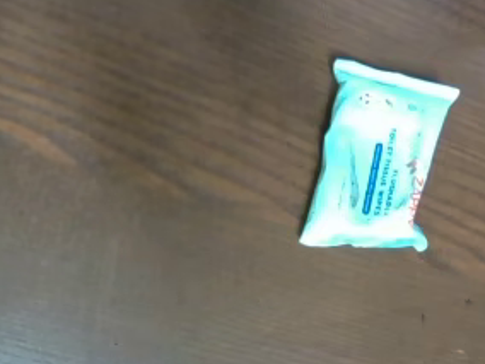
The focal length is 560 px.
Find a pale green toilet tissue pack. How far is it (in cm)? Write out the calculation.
Location: (393, 106)
Edges: (364, 247), (397, 74)
Span in pixels = sqrt((397 - 364)**2 + (247 - 74)**2) = 176 px
Real span ~ 12.0 cm
Distance from the camera = focal length * real span / span in pixels = 560 * 12.0 / 176 = 38.2 cm
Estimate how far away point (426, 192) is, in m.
0.40
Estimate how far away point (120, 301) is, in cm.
35.0
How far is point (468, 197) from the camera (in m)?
0.41
